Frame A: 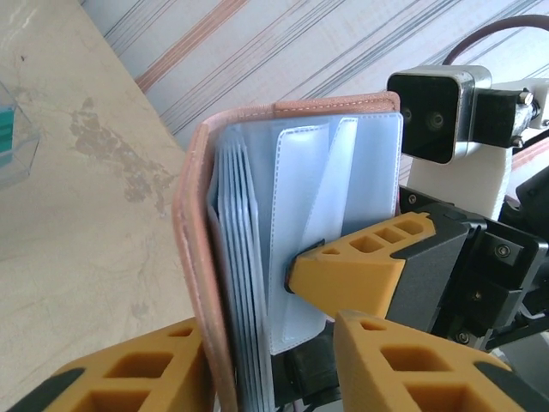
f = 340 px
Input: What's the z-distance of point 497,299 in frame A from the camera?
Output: 0.144 m.
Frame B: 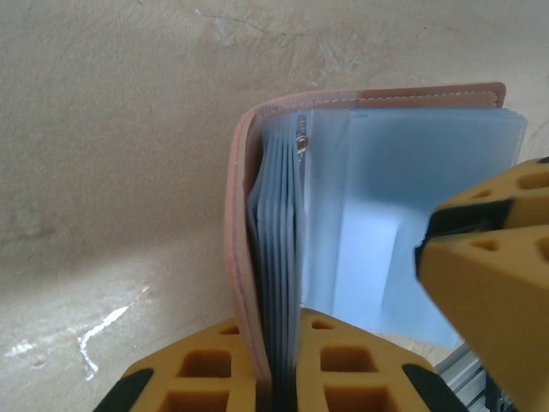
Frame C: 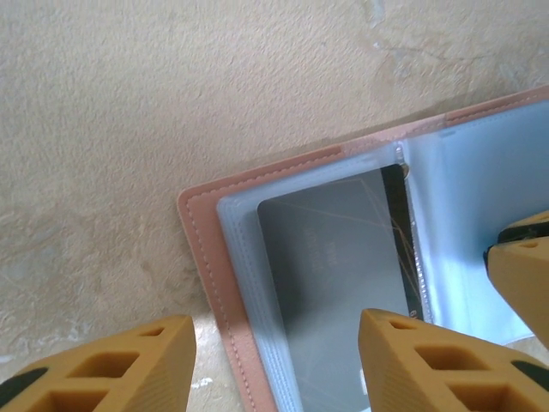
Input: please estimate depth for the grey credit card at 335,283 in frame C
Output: 0.123 m.
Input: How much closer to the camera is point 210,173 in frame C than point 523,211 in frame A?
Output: 0.081 m.
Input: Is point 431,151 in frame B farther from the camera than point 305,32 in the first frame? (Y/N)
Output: N.
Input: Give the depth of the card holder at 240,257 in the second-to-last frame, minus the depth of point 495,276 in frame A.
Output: -0.089 m.
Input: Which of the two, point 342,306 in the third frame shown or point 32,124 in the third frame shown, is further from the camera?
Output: Point 342,306 in the third frame shown.
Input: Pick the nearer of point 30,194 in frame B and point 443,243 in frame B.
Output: Point 443,243 in frame B.
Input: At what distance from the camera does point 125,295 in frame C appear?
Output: 0.107 m.
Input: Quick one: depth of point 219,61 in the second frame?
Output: 0.131 m.
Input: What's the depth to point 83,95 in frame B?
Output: 0.110 m.
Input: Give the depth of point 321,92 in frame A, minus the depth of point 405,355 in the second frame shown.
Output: 0.572 m.
